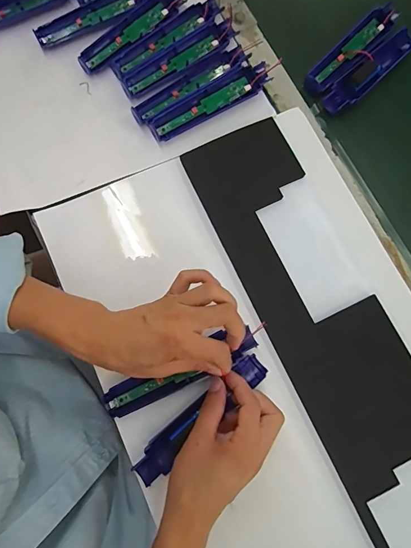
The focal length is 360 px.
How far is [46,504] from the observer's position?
33.0 cm

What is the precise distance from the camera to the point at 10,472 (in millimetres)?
319

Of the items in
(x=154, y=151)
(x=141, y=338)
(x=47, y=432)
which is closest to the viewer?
(x=141, y=338)

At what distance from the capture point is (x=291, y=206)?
0.447m

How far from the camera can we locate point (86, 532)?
35.0 cm

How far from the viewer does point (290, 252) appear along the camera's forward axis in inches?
17.40

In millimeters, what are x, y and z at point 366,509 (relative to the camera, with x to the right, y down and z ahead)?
(165, 241, 387)

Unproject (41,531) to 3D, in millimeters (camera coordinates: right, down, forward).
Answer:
(-138, 215, 308)

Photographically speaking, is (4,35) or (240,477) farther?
(4,35)

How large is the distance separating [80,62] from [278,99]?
26.8 centimetres

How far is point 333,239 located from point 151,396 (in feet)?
0.924

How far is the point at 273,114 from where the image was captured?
46.7 centimetres

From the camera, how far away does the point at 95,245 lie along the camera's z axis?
48.9 cm

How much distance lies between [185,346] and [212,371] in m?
0.062

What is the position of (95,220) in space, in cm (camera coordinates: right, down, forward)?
(-14.6, -7.1, 47.0)

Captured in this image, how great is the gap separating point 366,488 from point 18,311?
394 millimetres

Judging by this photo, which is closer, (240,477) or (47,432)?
(240,477)

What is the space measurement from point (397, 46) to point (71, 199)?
1.632 ft

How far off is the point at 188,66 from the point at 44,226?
282 mm

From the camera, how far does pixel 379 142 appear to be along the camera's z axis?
51.6 cm

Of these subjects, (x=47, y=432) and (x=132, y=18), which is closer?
(x=47, y=432)

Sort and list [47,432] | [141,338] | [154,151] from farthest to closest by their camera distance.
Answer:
1. [154,151]
2. [47,432]
3. [141,338]

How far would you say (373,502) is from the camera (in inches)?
15.39
